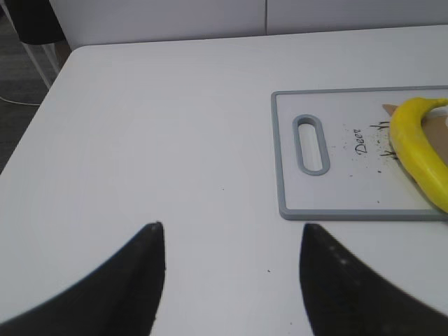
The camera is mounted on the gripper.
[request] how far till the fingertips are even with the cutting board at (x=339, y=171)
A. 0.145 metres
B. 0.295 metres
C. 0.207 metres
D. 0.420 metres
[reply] B
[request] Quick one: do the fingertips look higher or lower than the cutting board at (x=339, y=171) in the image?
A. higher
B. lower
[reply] B
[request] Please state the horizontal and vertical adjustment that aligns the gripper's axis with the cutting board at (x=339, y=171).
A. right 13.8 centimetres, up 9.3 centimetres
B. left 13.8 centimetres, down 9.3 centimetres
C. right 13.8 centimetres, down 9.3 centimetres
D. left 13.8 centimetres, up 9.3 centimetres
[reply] C
